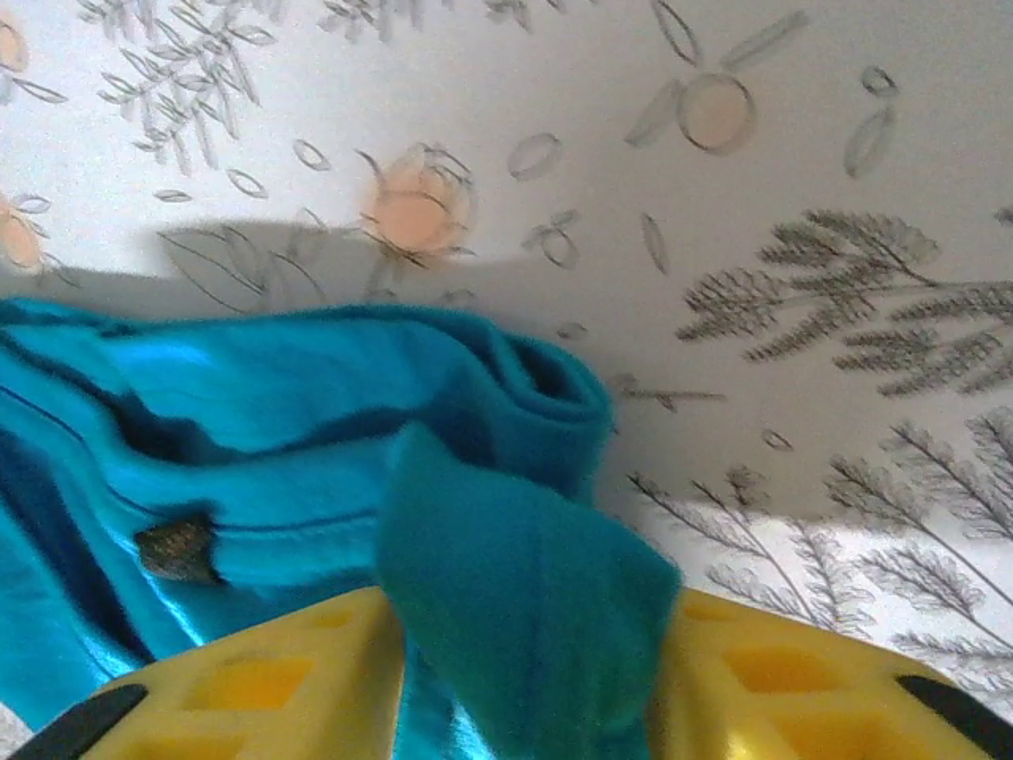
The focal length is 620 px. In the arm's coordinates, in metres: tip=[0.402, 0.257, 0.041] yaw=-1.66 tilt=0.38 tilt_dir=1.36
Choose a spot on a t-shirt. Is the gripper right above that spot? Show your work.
T-shirt: at (524, 586)
Going straight down, the gripper lands at: (519, 615)
Error right in the image ~ 0.005 m
Error up in the image ~ 0.014 m
Image right, in the arm's axes = (cos(yaw), sin(yaw)) = (cos(-1.66), sin(-1.66)) = (-0.089, -0.996)
Image up, in the arm's axes = (-sin(yaw), cos(yaw)) = (0.996, -0.089)
Move = error right * image right + error up * image up = 0.005 * (-0.089, -0.996) + 0.014 * (0.996, -0.089) = (0.013, -0.006) m
Goal = tip + move = (0.402, 0.257) + (0.013, -0.006) = (0.415, 0.251) m
Length of the move = sqrt(0.013**2 + (-0.006)**2) = 0.014 m
Lined up (within 0.02 m)? 0.014 < 0.02, so yes
